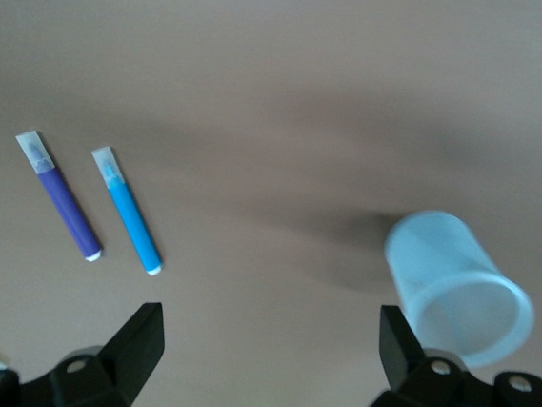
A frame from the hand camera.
Which of the blue marker at (104, 158) or the pale blue cup at (464, 309) would a right-to-left scan of the image pass over second? -> the blue marker
If the pale blue cup at (464, 309) were mistakenly moved to exactly where the blue marker at (104, 158) is, would it shift to the right or left? -> left
Rotating the image by a full turn, which half holds the purple marker at (30, 142), right or left? -> left
Suppose someone pokes the purple marker at (30, 142) so it slides left in the picture; does it go toward the centre or away from the centre of the frame? -> away from the centre
